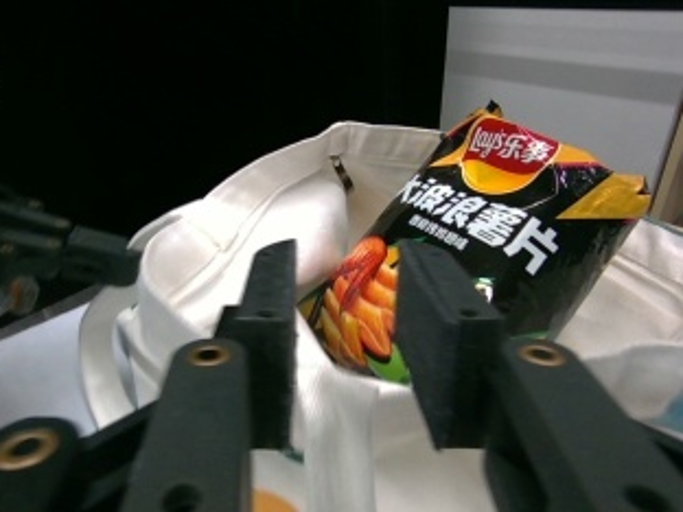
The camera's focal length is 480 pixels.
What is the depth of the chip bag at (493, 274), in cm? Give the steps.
True size ~ 11.4 cm
Opposite edges: (398, 192), (558, 329)
Size in the image = sqrt((558 - 398)**2 + (329 - 192)**2) = 211 px
Depth = focal length * true size / size in the image = 480 * 11.4 / 211 = 25.9 cm
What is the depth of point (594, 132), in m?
1.340
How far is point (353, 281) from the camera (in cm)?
26.8
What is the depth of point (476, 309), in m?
0.078
